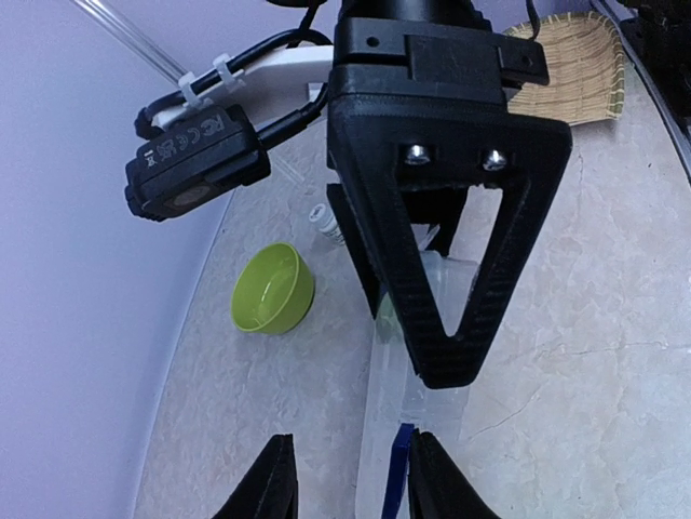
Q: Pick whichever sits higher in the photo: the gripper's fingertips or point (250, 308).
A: Point (250, 308)
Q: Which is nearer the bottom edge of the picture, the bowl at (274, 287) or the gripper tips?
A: The gripper tips
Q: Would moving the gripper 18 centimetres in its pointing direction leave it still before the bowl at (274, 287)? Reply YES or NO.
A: YES
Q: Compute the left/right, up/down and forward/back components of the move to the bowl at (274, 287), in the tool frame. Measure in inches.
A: Left 3.5 inches, down 5.9 inches and forward 13.6 inches
